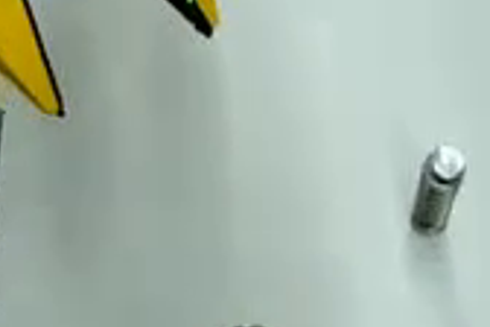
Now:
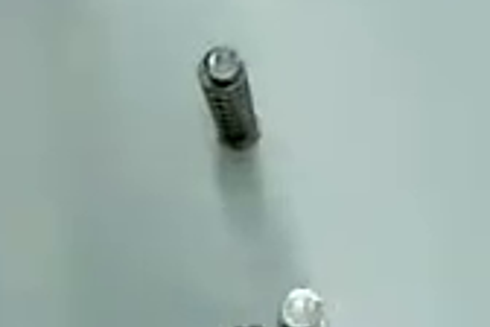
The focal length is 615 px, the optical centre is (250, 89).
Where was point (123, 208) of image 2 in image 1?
[314, 285]
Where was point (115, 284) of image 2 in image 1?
out of view
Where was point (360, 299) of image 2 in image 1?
out of view
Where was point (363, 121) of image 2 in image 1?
out of view
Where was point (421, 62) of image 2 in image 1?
out of view
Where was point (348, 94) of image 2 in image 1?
out of view
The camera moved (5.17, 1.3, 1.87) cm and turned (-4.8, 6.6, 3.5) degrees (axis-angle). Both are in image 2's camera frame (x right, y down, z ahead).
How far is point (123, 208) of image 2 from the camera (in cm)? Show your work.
Same point in image 1: (314, 285)
Lens distortion: too large to triangulate
Depth ≈ 23.4 cm
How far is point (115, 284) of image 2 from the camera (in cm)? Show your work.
Same point in image 1: out of view, so can't triangulate
Depth ≈ 22.1 cm
